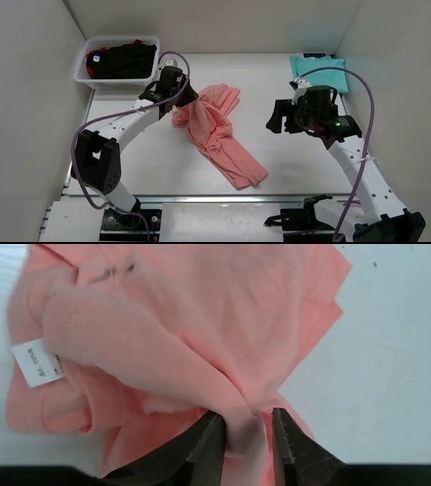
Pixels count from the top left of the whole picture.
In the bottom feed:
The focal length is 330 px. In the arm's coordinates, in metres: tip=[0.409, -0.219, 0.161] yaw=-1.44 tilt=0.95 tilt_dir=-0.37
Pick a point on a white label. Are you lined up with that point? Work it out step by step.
White label: pixel (37, 362)
Going straight down, the gripper lands at: (242, 412)
Offset right in the image ≈ -0.081 m
Offset up in the image ≈ 0.022 m
Image right, in the arm's axes = (cos(yaw), sin(yaw)) = (cos(-1.44), sin(-1.44)) = (0.130, -0.991)
Image up, in the arm's axes = (-sin(yaw), cos(yaw)) = (0.991, 0.130)
Move = offset right · image right + offset up · image up = -0.081 · (0.130, -0.991) + 0.022 · (0.991, 0.130) = (0.011, 0.083) m
Target = tip + move = (0.409, -0.219) + (0.011, 0.083) = (0.420, -0.136) m
Distance to move = √(0.011² + 0.083²) = 0.084 m
Lined up (within 0.02 m)? 0.084 ≥ 0.02, so no
